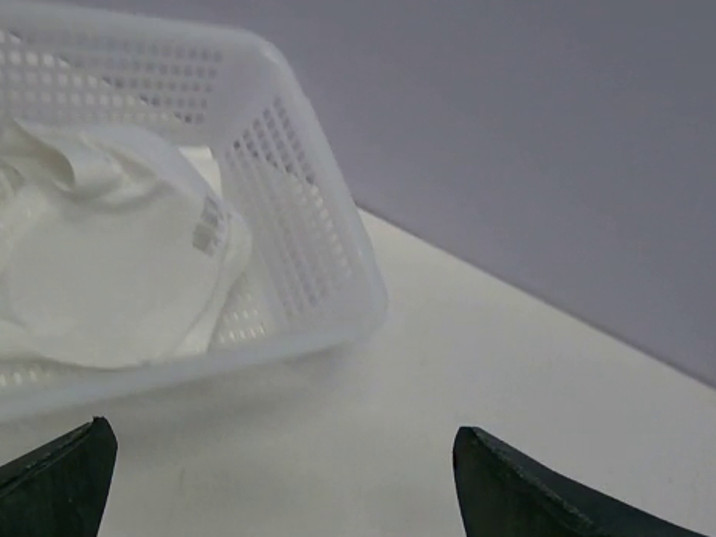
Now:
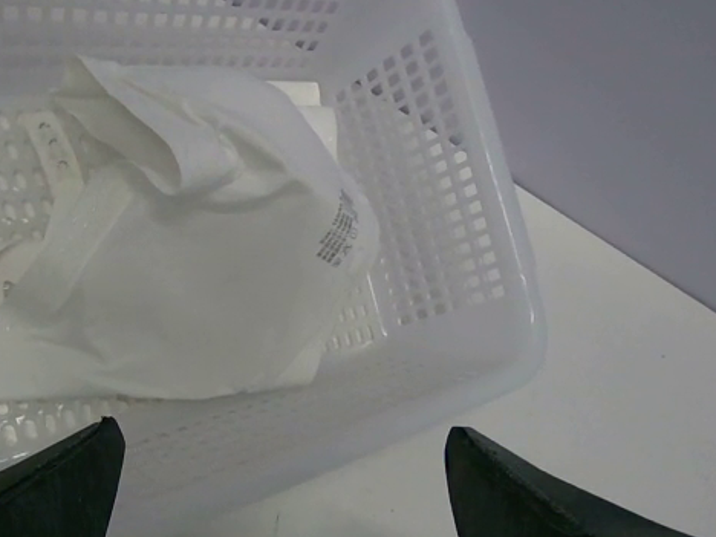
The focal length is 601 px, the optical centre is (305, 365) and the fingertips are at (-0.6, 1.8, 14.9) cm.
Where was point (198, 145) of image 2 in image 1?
[89, 159]
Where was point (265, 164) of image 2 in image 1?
[142, 174]
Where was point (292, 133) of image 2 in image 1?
[167, 158]
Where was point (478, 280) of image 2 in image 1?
[334, 269]
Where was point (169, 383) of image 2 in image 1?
[83, 350]
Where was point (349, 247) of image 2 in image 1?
[219, 239]
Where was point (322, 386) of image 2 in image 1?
[214, 355]
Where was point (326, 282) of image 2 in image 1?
[204, 268]
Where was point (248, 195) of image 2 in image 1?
[130, 195]
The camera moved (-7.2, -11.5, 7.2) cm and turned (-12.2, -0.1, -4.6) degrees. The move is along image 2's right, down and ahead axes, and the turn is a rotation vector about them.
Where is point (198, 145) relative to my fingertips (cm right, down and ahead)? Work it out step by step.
Match in image 1: (89, 159)
Lens distortion: small
With the camera's turn undone = (89, 159) rotated by (12.2, 0.1, 4.6) degrees = (91, -17)
Disparity in y = -17 - 145 = -162 px
Pixels from centre = -17 - 365 = -382 px
Depth = (focal length * move down - pixels from centre * move ahead) / disparity = (601 * (-11.5) - (-382) * 7.2) / (-162) = (-6911.5 - (-2750.4)) / (-162) = -4161.1 / (-162) = 25.7 cm
Right of the camera = (x - centre x) * depth / focal length = (198 - 305) * 25.7 / 601 = -4.6 cm
Down from the camera = (y - centre y) * depth / focal length = (145 - 365) * 25.7 / 601 = -9.4 cm
Offset = (right, down, depth) - fingertips = (-4.6, -9.4, 25.7) - (-0.6, 1.8, 14.9) = (-4.0, -11.2, 10.8) cm
Between the fingers? no
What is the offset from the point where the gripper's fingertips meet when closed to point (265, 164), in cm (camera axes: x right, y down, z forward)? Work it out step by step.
Match in image 1: (142, 174)
Lens distortion: small
With the camera's turn undone = (142, 174) rotated by (12.2, 0.1, 4.6) degrees = (150, 6)
Disparity in y = 6 - 164 = -158 px
Pixels from centre = 6 - 365 = -359 px
Depth = (focal length * move down - pixels from centre * move ahead) / disparity = (601 * (-11.5) - (-359) * 7.2) / (-158) = (-6911.5 - (-2584.8)) / (-158) = -4326.7 / (-158) = 27.4 cm
Right of the camera = (x - centre x) * depth / focal length = (265 - 305) * 27.4 / 601 = -1.8 cm
Down from the camera = (y - centre y) * depth / focal length = (164 - 365) * 27.4 / 601 = -9.2 cm
Offset = (right, down, depth) - fingertips = (-1.8, -9.2, 27.4) - (-0.6, 1.8, 14.9) = (-1.2, -11.0, 12.5) cm
Between the fingers? no
